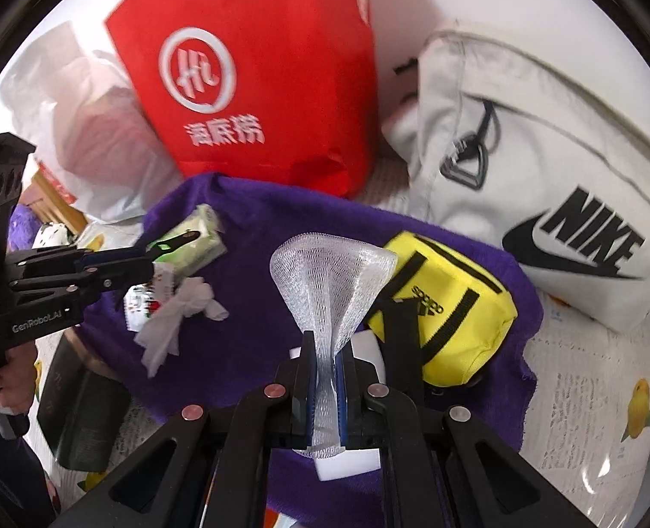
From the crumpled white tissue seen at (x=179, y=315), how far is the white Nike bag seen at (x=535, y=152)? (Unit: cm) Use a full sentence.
In the real scene, the crumpled white tissue seen at (x=179, y=315) and the white Nike bag seen at (x=535, y=152) are separated by 28.1 cm, point to point.
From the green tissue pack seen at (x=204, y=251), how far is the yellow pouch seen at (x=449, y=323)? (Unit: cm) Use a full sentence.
In the real scene, the green tissue pack seen at (x=204, y=251) and the yellow pouch seen at (x=449, y=323) are separated by 20.1 cm, point to point.
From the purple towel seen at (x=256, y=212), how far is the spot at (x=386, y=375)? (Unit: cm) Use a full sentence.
In the real scene, the purple towel seen at (x=256, y=212) and the spot at (x=386, y=375) are separated by 18.8 cm, point to point.
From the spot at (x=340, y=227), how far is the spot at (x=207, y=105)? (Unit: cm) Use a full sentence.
In the real scene, the spot at (x=340, y=227) and the spot at (x=207, y=105) are separated by 16.1 cm, point to point.
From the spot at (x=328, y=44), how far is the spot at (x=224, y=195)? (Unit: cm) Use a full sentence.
In the real scene, the spot at (x=328, y=44) and the spot at (x=224, y=195) are separated by 17.5 cm, point to point.
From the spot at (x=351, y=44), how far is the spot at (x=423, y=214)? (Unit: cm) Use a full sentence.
In the real scene, the spot at (x=351, y=44) and the spot at (x=423, y=214) are separated by 14.6 cm, point to point.
